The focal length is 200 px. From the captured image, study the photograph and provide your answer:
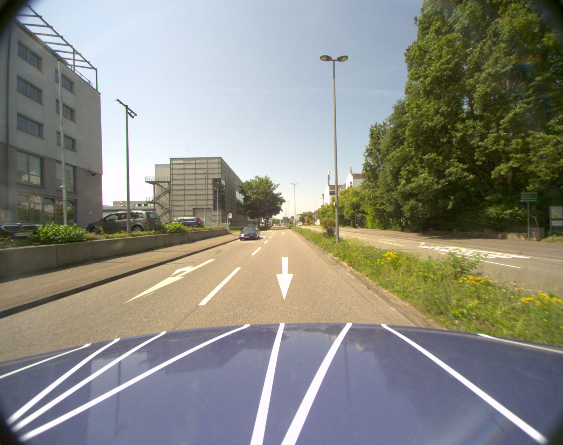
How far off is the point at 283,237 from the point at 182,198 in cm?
2986

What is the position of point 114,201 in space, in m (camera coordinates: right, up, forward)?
(-64.46, 8.91, 75.85)

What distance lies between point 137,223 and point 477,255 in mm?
19351

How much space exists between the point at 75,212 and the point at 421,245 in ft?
104

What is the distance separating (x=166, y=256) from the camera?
10.3 m

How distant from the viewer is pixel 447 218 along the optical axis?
19.3m

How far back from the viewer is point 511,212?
1364cm

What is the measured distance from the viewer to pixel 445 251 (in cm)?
1119

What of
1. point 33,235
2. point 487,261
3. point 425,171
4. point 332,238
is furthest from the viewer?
point 425,171

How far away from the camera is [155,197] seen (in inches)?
1724

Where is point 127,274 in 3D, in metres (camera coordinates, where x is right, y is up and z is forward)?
(-5.33, -1.71, 6.80)

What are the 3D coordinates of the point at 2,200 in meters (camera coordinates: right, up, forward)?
(-20.19, 1.75, 14.25)

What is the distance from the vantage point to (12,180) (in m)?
14.9

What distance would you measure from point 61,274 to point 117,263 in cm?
186

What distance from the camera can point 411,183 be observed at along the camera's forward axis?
1635 cm

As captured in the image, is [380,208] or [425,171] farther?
[380,208]

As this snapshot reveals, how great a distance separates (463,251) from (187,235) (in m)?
18.9

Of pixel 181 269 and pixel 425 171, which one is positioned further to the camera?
pixel 425 171

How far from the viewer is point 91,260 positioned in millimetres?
8137

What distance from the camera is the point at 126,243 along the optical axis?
1000 cm

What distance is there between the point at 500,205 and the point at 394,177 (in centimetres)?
819

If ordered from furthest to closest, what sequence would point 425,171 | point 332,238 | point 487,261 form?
point 425,171 > point 332,238 > point 487,261

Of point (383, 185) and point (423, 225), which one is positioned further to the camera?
point (383, 185)
